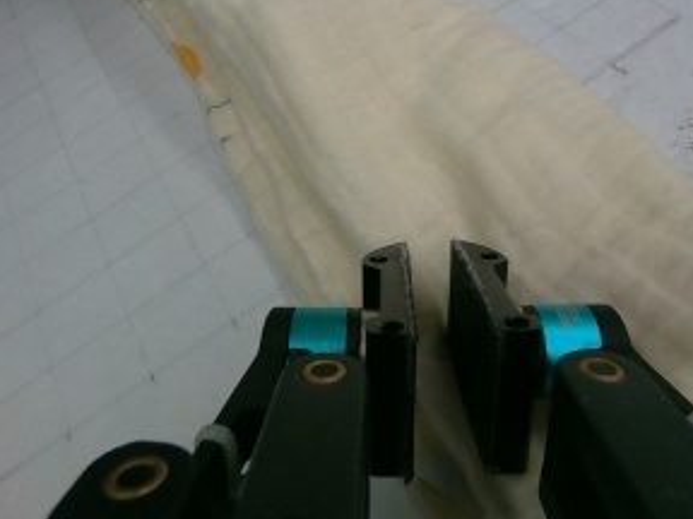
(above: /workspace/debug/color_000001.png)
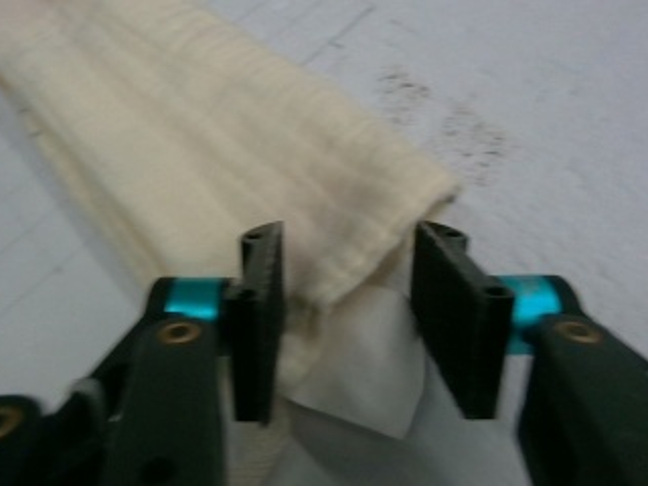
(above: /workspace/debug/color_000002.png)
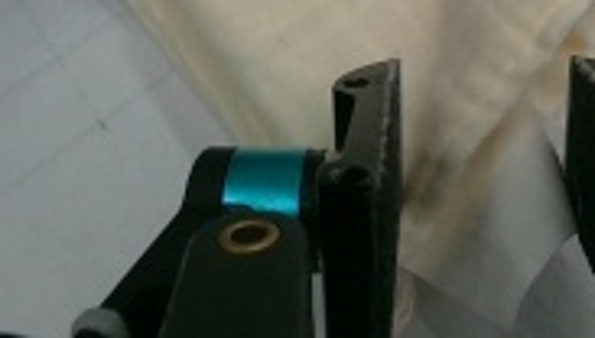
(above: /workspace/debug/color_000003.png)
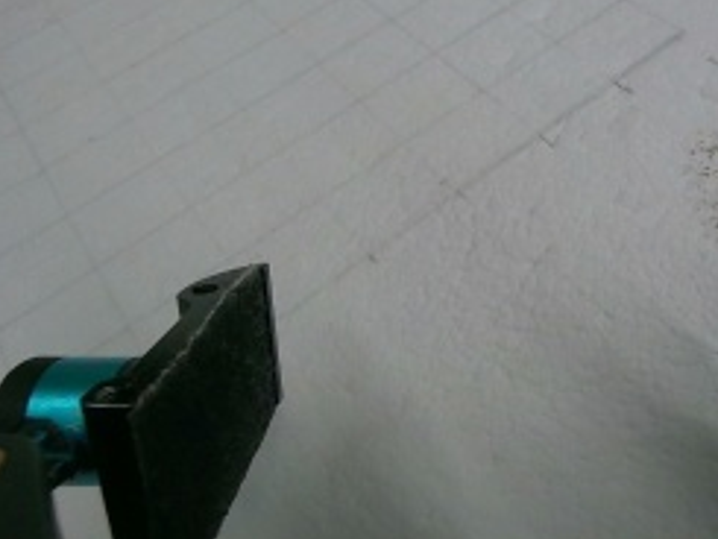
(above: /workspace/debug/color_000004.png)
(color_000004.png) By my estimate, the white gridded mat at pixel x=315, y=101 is 16.3 cm from the camera.
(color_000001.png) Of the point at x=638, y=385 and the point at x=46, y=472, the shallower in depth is the point at x=638, y=385.
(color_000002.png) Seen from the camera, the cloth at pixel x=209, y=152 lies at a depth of 13.2 cm.
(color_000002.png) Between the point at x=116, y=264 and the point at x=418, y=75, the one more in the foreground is the point at x=116, y=264.
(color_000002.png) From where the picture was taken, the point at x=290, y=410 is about 8.9 cm away.
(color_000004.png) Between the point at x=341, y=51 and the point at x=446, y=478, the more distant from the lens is the point at x=341, y=51.
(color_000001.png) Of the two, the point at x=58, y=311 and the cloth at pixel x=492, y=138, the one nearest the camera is the cloth at pixel x=492, y=138.
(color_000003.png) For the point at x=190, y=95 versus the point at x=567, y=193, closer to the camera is the point at x=567, y=193.
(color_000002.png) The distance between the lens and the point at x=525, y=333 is 7.3 cm.
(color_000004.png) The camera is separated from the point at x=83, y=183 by 16.6 cm.
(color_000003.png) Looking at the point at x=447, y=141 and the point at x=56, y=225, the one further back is the point at x=56, y=225.
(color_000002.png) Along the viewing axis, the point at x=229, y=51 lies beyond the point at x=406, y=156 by 4.5 cm.
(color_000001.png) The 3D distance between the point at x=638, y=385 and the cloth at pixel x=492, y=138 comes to 6.3 cm.
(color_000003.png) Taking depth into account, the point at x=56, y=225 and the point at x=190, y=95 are 3.3 cm apart.
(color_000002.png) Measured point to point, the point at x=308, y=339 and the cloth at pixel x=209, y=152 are 6.8 cm apart.
